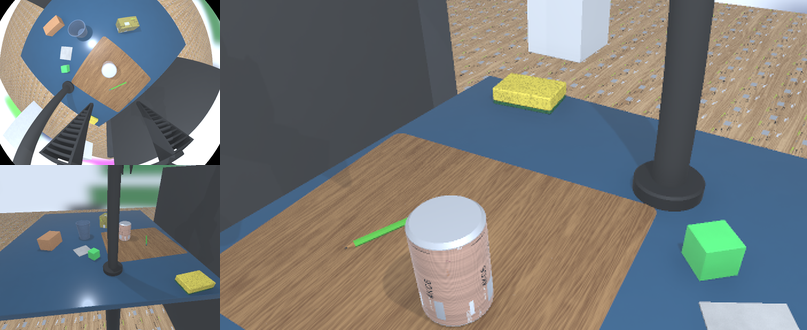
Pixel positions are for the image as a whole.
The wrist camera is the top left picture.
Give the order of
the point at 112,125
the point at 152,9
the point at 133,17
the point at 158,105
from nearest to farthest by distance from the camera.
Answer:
the point at 133,17 → the point at 152,9 → the point at 158,105 → the point at 112,125

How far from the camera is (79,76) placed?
1.574 ft

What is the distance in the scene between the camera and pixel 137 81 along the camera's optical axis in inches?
20.20

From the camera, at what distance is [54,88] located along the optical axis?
50.1 cm

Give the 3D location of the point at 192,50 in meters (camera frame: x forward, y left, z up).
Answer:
(1.274, -2.527, 0.972)

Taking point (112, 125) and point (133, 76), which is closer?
point (133, 76)

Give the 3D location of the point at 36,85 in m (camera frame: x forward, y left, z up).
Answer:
(1.436, 1.973, -0.078)

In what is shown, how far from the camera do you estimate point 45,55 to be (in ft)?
1.33

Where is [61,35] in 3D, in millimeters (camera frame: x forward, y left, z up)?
(372, 310, 301)

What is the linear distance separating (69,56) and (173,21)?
0.83 metres

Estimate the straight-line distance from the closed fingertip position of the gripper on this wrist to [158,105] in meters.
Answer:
0.61

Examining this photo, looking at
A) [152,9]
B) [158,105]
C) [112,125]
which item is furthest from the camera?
[112,125]

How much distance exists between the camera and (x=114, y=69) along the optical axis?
0.36 metres

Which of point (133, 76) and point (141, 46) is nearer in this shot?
point (141, 46)

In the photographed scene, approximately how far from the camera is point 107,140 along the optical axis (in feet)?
3.93

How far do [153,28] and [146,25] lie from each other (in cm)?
5.8

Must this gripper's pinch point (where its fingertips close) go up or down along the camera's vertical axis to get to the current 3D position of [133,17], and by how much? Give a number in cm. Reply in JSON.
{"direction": "up", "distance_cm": 36.5}

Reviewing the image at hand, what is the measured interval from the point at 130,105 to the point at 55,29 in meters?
0.97

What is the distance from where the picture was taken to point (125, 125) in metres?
0.69

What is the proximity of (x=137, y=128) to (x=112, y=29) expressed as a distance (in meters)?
0.75

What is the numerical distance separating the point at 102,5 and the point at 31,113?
274.1 cm

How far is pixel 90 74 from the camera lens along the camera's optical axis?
0.48m

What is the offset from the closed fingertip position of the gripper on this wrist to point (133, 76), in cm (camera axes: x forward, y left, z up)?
(37.7, -14.4, 7.2)

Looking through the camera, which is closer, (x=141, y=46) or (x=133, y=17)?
(x=133, y=17)

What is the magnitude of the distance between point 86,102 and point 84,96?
5.5 centimetres

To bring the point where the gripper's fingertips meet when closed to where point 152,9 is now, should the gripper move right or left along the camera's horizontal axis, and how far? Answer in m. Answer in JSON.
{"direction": "right", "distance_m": 0.289}

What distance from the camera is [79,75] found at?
0.48 metres
